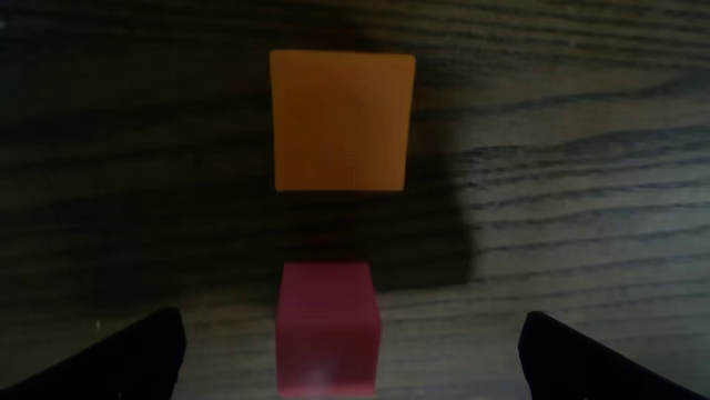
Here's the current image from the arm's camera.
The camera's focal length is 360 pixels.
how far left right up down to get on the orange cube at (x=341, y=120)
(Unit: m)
0.00 metres left, 0.06 metres up
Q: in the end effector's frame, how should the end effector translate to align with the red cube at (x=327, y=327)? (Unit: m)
0.00 metres left, 0.01 metres up
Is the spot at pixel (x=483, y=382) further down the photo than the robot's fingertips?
yes
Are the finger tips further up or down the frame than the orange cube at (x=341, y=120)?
down
